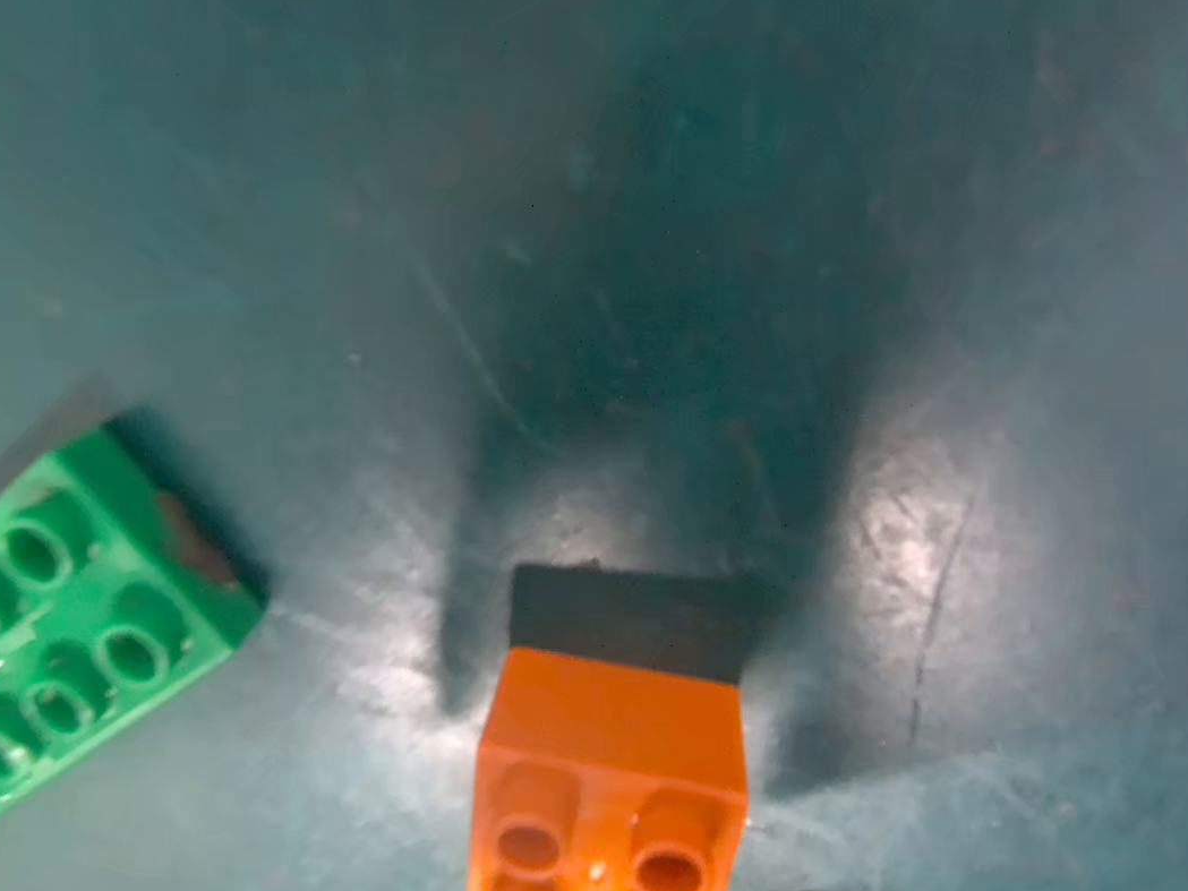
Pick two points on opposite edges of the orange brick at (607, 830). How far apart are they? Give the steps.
Physical size ≈ 3.1 cm
Edge pixels: (473, 806), (734, 853)
Size in pixels = sqrt((734 - 473)^2 + (853 - 806)^2) = 265 px
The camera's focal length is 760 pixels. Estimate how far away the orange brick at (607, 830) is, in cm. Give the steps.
Distance from the camera = focal length * physical size / size in pixels = 760 * 3.1 / 265 = 8.9 cm
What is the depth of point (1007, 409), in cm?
8.5
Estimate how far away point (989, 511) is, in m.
0.090
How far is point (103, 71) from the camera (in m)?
0.083
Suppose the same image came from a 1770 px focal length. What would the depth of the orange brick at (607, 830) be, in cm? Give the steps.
Distance from the camera = focal length * physical size / size in pixels = 1770 * 3.1 / 265 = 20.7 cm
